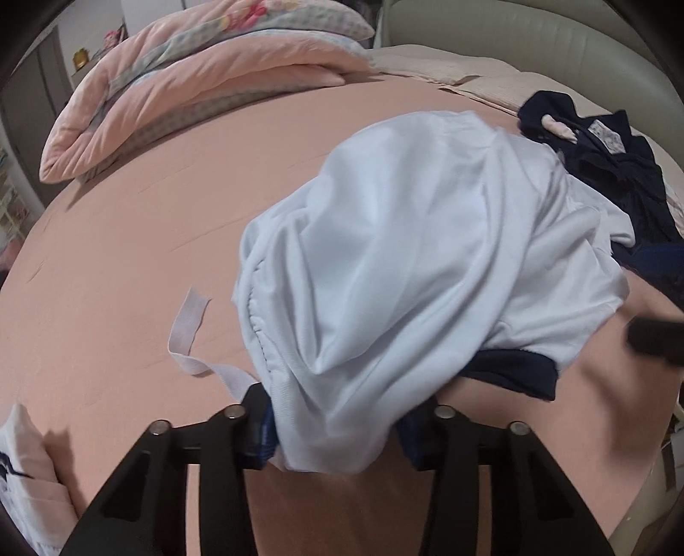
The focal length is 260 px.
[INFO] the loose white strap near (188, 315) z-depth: 0.158m.
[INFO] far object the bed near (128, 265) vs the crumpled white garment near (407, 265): The bed.
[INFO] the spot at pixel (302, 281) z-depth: 0.089m.
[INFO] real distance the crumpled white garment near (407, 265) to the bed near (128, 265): 0.263m.
